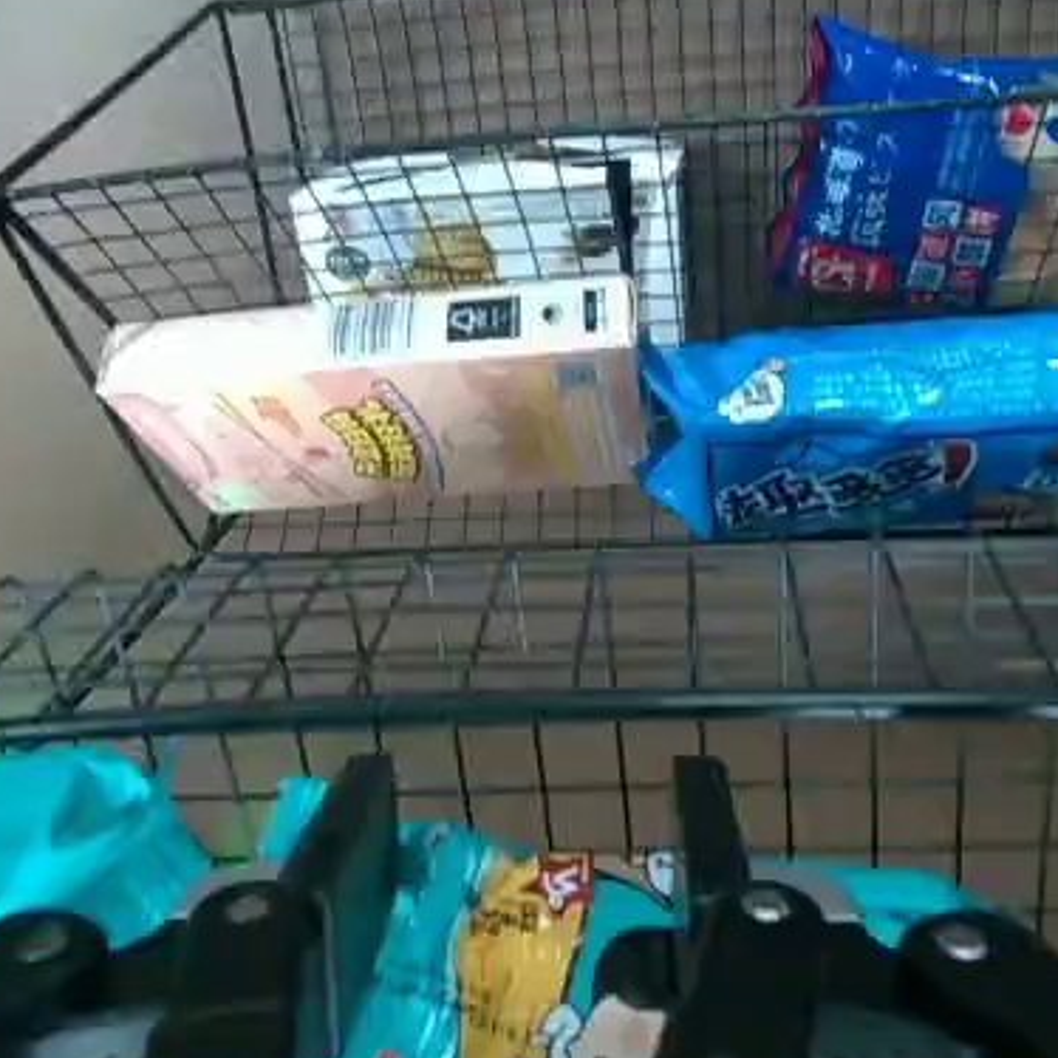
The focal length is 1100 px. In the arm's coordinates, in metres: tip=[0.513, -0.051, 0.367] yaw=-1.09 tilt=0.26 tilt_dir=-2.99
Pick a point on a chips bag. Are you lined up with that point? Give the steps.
Chips bag: pixel (513, 971)
Going straight down, the gripper lands at: (621, 398)
Offset right in the picture ≈ -0.003 m
Offset up in the picture ≈ -0.018 m
Picture right, in the arm's axes = (cos(yaw), sin(yaw)) = (cos(-1.09), sin(-1.09)) = (0.462, -0.887)
Picture up, in the arm's axes = (-sin(yaw), cos(yaw)) = (0.887, 0.462)
Move = offset right · picture right + offset up · picture up = -0.003 · (0.462, -0.887) + (-0.018) · (0.887, 0.462) = (-0.017, -0.006) m
Target = tip + move = (0.513, -0.051) + (-0.017, -0.006) = (0.496, -0.057) m
Length of the move = √((-0.017)² + (-0.006)²) = 0.018 m
Lined up (within 0.02 m)? 0.018 < 0.02, so yes
